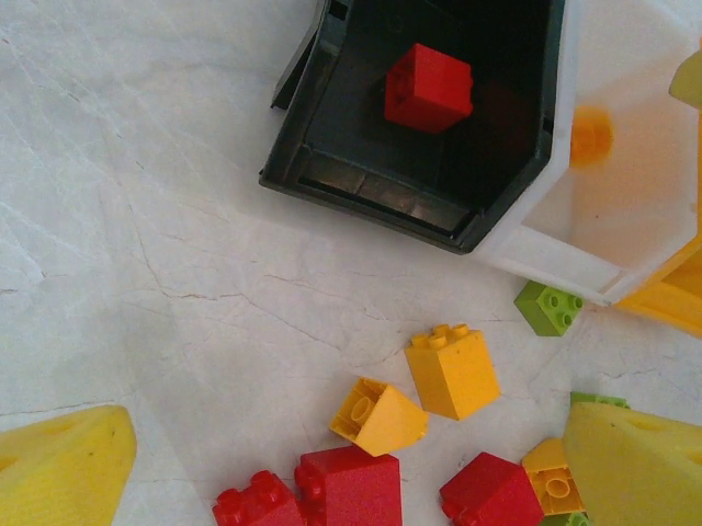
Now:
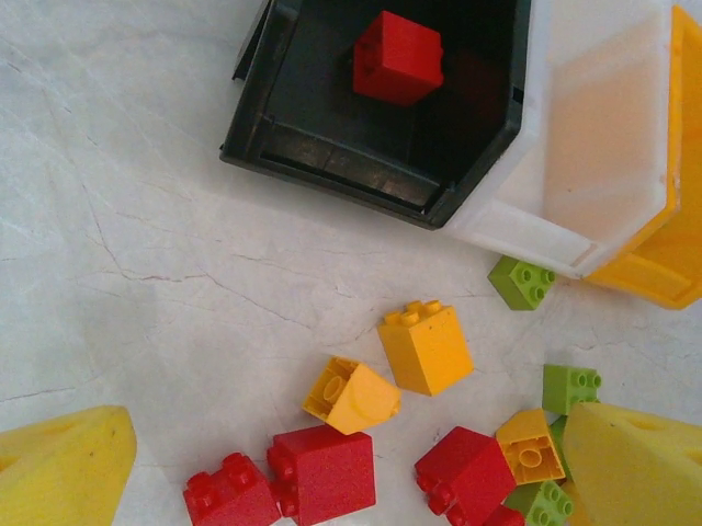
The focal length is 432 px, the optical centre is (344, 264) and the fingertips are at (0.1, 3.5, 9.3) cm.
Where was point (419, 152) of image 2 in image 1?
[448, 179]
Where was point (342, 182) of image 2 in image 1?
[374, 207]
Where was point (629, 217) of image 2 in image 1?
[658, 245]
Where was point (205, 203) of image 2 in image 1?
[242, 225]
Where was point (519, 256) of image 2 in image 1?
[546, 282]
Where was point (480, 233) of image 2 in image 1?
[508, 259]
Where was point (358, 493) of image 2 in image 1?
[384, 516]
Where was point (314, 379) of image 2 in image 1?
[341, 399]
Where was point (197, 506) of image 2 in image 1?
[228, 522]
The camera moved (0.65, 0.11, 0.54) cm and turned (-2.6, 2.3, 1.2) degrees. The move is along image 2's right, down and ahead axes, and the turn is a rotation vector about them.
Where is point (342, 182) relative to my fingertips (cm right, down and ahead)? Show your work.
Match in image 1: (374, 207)
Lens distortion: small
Without the rotation = (374, 207) rotated by (2.6, -2.3, -1.2) degrees = (355, 187)
Disparity in x = 355 - 342 = 13 px
Pixels from centre = 355 - 344 = 11 px
Depth = (focal length * move right - pixels from centre * move ahead) / disparity = (432 * 0.65 - 11 * 0.54) / 13 = (280.8 - 5.94) / 13 = 274.86 / 13 = 21.1 cm
Right of the camera = (x - centre x) * depth / focal length = (342 - 344) * 21.1 / 432 = -0.1 cm
Down from the camera = (y - centre y) * depth / focal length = (182 - 264) * 21.1 / 432 = -4.0 cm
From the fingertips = (right, down, depth) - fingertips = (-0.1, -4.0, 21.1) - (0.1, 3.5, 9.3) = (-0.2, -7.5, 11.8) cm
Between the fingers? no
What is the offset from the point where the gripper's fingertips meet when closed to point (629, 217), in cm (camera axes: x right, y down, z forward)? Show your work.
Match in image 1: (658, 245)
Lens distortion: small
Without the rotation = (658, 245) rotated by (2.6, -2.3, -1.2) degrees = (633, 220)
Disparity in x = 633 - 629 = 4 px, too small to triangulate
Depth ~ 25.6 cm
Right of the camera ~ 17.1 cm
Down from the camera ~ -2.8 cm
From the fingertips = (right, down, depth) - fingertips = (17.1, -2.8, 25.6) - (0.1, 3.5, 9.3) = (17.0, -6.3, 16.3) cm
Between the fingers? no
